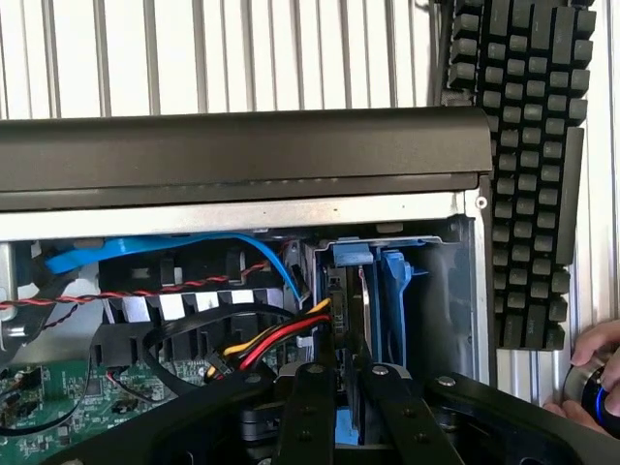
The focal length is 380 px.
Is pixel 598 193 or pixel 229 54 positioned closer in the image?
pixel 229 54

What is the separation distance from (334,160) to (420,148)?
0.036 m

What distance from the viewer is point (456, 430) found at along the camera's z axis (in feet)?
0.326

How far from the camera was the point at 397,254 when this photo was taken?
0.187 metres

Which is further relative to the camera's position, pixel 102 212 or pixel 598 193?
pixel 598 193

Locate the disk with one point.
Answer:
(354, 334)

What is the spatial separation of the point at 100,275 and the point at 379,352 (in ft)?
0.535

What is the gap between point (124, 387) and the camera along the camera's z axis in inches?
11.16

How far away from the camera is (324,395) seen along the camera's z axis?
0.092 m

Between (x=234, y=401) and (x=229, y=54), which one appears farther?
(x=229, y=54)

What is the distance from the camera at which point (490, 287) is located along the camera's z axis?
0.164m

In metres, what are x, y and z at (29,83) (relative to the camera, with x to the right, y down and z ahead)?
(-0.230, -0.125, 0.309)

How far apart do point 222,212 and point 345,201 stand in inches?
1.94

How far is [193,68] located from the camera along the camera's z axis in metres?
0.320

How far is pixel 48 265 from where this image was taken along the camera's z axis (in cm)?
17.2

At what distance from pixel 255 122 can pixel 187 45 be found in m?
0.220

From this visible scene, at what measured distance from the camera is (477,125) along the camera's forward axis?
158mm

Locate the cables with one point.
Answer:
(275,340)

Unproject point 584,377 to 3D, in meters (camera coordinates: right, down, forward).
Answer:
(0.249, 0.127, 0.341)
